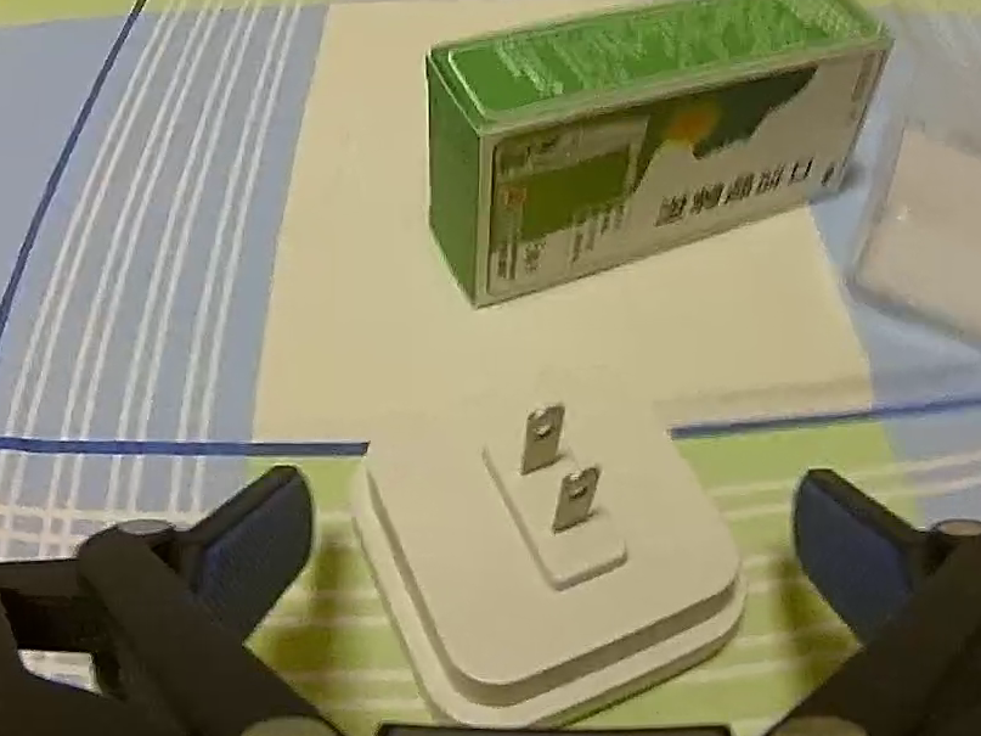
Query: How wide is the white plug adapter, so I know how far to open the claw? (in centimeters) Leave out the unit.
Result: 6.0
Query: Which has the larger distance to the camera, the cardboard box seen at (591, 141) or the white plug adapter?
Result: cardboard box
Query: need distance the cardboard box seen at (591, 141) to the white plug adapter seen at (551, 558)
(in centimeters) Leave out the unit.
Result: 8.8
